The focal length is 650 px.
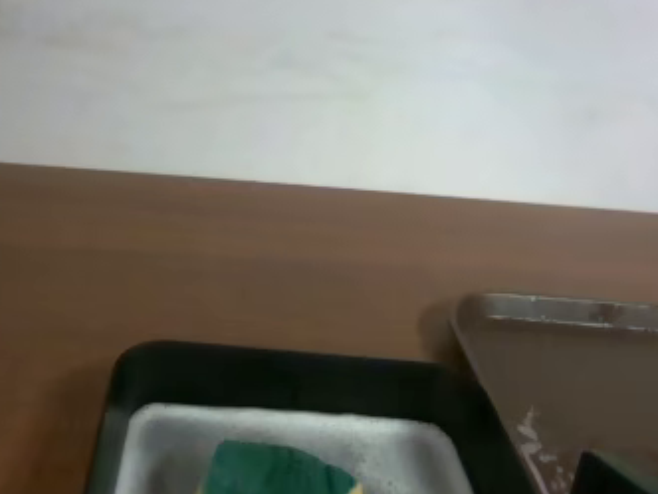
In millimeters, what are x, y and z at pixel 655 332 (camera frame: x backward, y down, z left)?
(-504, 64, -240)

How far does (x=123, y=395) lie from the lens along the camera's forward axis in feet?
1.030

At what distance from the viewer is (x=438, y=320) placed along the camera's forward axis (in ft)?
1.539

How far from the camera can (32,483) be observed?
281 millimetres

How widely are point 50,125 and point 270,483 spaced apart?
431mm

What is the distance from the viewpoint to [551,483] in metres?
0.344

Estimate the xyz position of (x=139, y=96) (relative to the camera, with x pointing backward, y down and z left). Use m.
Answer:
(-0.570, -0.136, 0.172)

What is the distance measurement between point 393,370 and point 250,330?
0.113 meters

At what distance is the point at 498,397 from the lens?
15.72 inches

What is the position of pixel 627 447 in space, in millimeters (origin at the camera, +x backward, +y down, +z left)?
(-382, 114, -168)

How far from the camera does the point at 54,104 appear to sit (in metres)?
0.557

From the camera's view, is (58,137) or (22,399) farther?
(58,137)

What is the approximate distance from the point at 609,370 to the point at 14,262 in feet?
1.361

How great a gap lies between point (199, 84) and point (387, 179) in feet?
0.685

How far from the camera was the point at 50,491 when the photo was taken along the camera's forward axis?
0.916 feet

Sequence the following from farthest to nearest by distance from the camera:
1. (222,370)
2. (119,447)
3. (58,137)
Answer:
(58,137) > (222,370) > (119,447)

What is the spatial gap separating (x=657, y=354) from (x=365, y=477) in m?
0.267

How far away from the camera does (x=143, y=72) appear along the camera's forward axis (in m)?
0.561

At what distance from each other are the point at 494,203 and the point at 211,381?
437 mm

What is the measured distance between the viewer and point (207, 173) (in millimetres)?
616

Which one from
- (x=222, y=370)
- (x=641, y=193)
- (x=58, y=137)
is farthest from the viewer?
(x=641, y=193)

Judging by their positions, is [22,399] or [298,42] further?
[298,42]

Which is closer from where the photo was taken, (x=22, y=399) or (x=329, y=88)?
(x=22, y=399)
